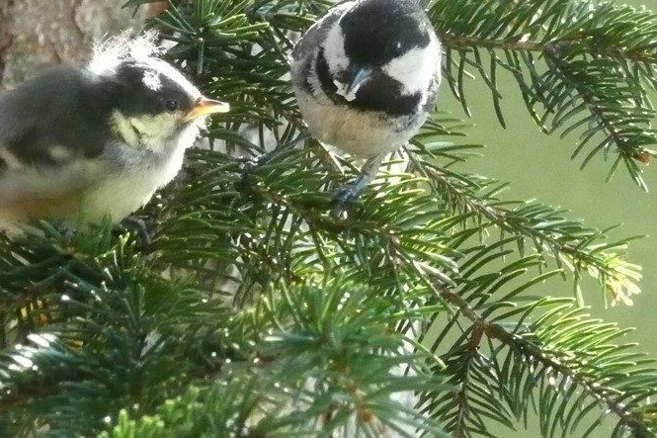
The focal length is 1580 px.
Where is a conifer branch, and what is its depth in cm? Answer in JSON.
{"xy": [535, 227], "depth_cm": 42.9}
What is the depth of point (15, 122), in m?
0.46
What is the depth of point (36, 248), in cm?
38.8
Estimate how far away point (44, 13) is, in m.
0.52
